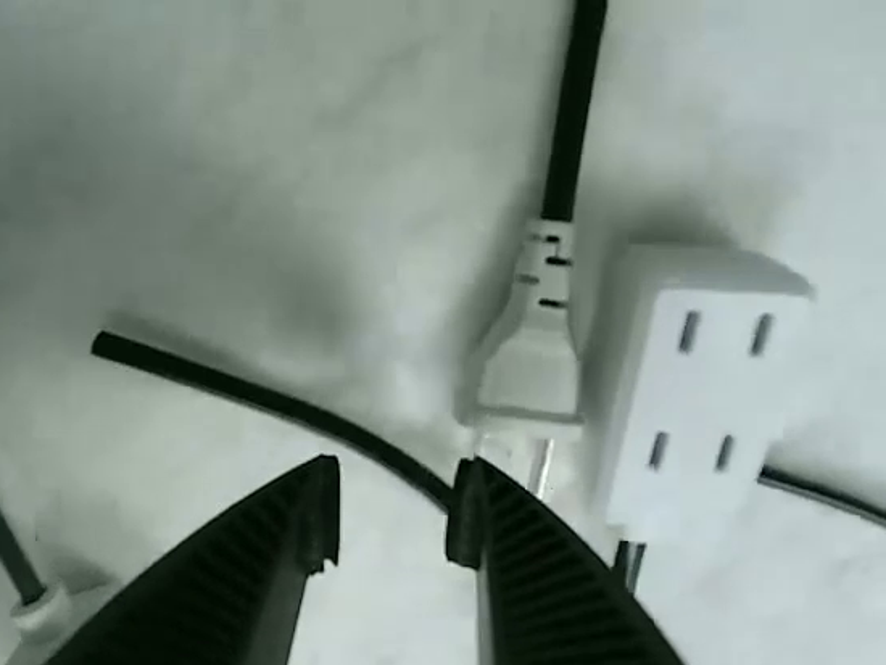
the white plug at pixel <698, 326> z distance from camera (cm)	12.6
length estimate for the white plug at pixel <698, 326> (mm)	58
